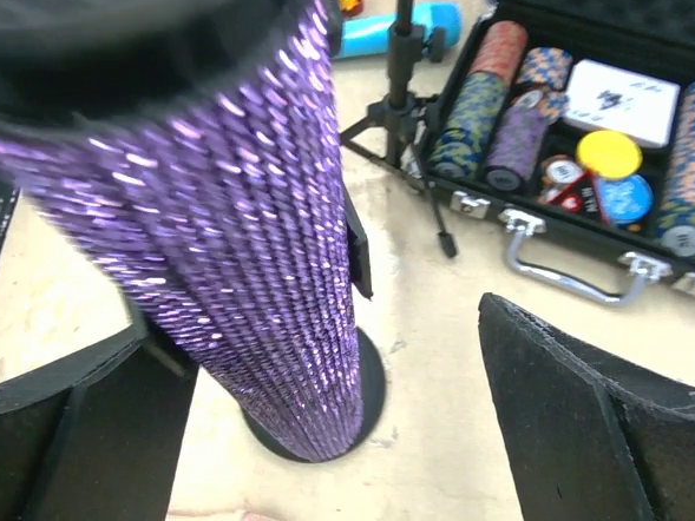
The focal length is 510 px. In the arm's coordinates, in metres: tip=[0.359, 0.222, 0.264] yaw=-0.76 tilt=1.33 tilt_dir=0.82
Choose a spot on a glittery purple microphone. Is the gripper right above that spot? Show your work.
Glittery purple microphone: pixel (225, 226)
Where the gripper would land: (352, 454)
Gap right in the picture: about -0.014 m
Gap up in the picture: about -0.011 m (measured in the arm's xy plane; from this camera angle, the point appears above the landing spot)
Picture right, in the arm's axes = (cos(yaw), sin(yaw)) = (cos(-0.76), sin(-0.76)) = (0.725, -0.689)
Picture up, in the arm's axes = (-sin(yaw), cos(yaw)) = (0.689, 0.725)
Move = gap right * picture right + gap up * picture up = -0.014 * (0.725, -0.689) + (-0.011) * (0.689, 0.725) = (-0.018, 0.002) m
Target = tip + move = (0.359, 0.222) + (-0.018, 0.002) = (0.341, 0.224) m
Distance to move = sqrt((-0.018)^2 + 0.002^2) = 0.018 m
Lined up (within 0.02 m)? 0.018 < 0.02, so yes
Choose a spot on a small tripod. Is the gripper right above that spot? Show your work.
Small tripod: pixel (408, 97)
Where the gripper would land: (352, 454)
Gap right in the picture: about 0.046 m
Gap up in the picture: about 0.232 m
Picture right, in the arm's axes = (cos(yaw), sin(yaw)) = (cos(-0.76), sin(-0.76)) = (0.725, -0.689)
Picture up, in the arm's axes = (-sin(yaw), cos(yaw)) = (0.689, 0.725)
Move = gap right * picture right + gap up * picture up = 0.046 * (0.725, -0.689) + 0.232 * (0.689, 0.725) = (0.193, 0.137) m
Target = tip + move = (0.359, 0.222) + (0.193, 0.137) = (0.552, 0.359) m
Distance to move = sqrt(0.193^2 + 0.137^2) = 0.237 m
Lined up (within 0.02 m)? 0.237 >= 0.02, so no
